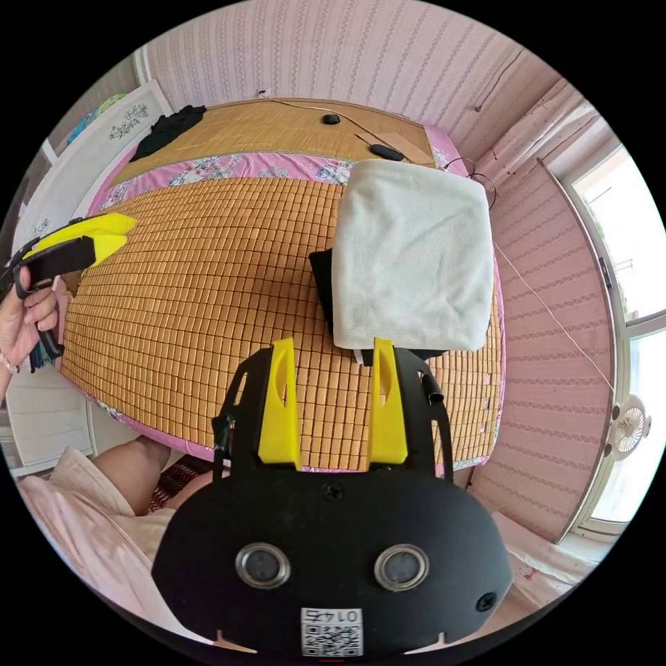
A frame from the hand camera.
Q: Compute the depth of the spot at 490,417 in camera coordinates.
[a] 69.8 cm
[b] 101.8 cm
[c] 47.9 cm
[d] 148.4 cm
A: [c]
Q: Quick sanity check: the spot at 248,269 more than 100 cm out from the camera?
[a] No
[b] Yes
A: [a]
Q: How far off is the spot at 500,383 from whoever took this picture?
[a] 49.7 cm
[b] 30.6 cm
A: [a]
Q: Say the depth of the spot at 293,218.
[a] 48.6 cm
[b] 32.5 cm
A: [a]
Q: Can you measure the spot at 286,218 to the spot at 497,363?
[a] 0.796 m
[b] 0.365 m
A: [a]
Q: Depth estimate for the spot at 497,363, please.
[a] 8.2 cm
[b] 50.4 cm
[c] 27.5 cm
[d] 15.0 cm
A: [b]
